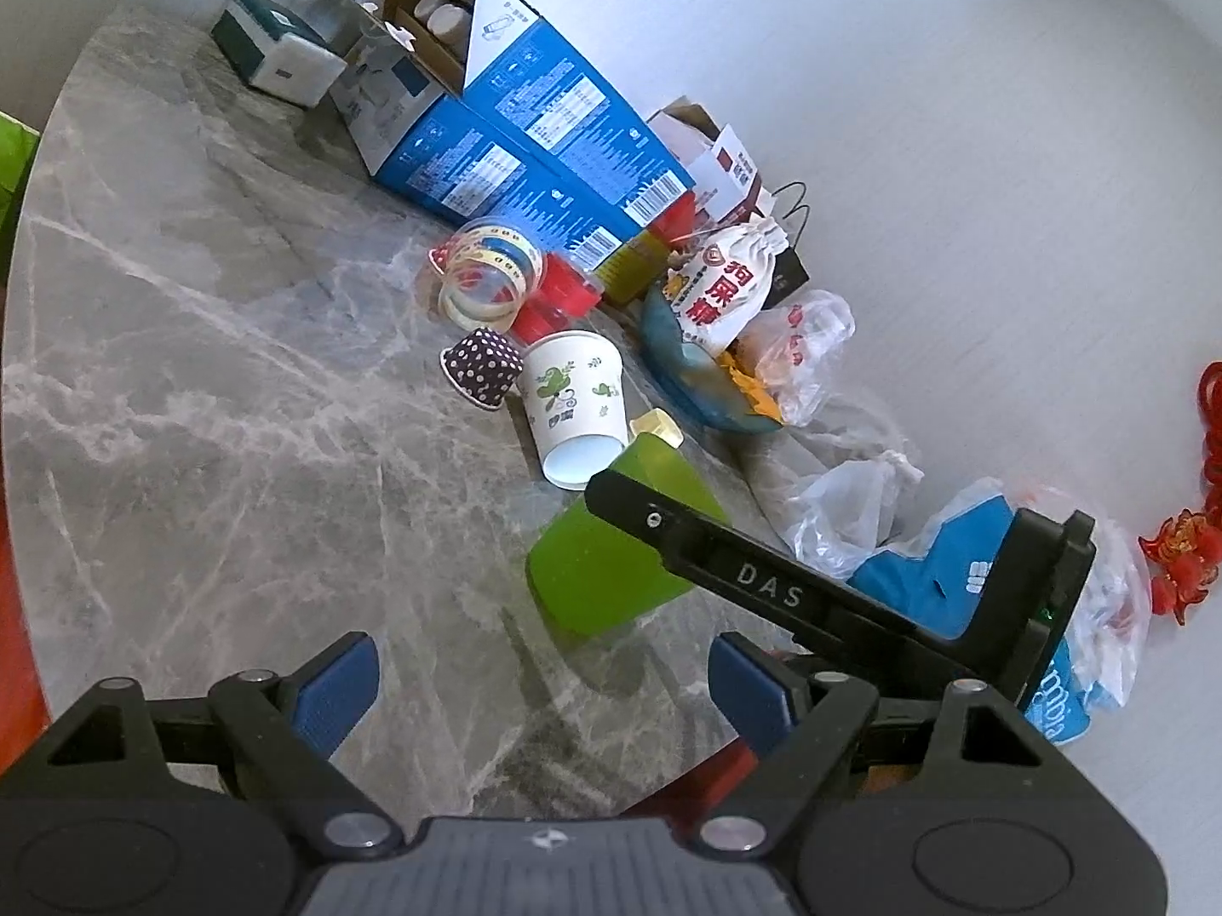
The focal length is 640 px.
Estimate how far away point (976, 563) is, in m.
0.698
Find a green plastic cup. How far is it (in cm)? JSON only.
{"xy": [593, 575], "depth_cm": 28.4}
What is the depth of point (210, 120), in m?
0.354
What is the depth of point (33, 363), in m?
0.161
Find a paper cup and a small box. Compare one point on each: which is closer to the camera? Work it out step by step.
Paper cup: pixel (574, 371), depth ≈ 37.8 cm
Small box: pixel (276, 53), depth ≈ 42.3 cm
Comparison: 37.8 < 42.3
Answer: paper cup
